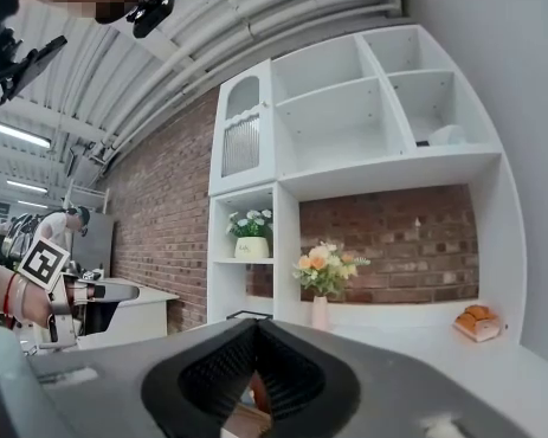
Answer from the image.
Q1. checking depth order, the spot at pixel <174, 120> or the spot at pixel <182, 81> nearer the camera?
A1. The closer one is the spot at pixel <182, 81>.

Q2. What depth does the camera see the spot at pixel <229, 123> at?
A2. 72 cm from the camera.

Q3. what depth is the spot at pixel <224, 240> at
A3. It's 70 cm away.

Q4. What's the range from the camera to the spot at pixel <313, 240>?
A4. Roughly 79 cm from the viewpoint.

